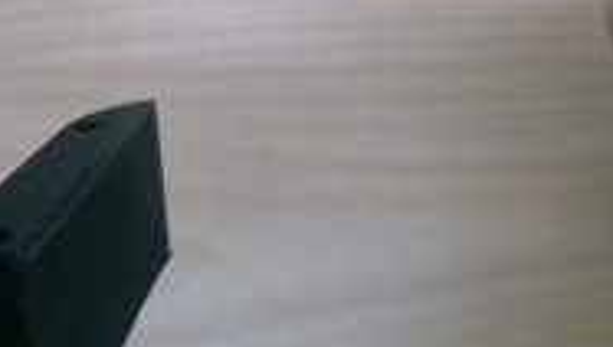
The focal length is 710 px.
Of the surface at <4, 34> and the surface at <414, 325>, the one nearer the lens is the surface at <414, 325>.
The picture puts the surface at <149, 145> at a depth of 9.5 cm.
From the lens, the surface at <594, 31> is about 20.6 cm away.
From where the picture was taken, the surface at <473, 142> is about 17.9 cm away.
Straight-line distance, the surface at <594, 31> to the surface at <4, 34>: 16.4 cm.
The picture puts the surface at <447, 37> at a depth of 19.7 cm.
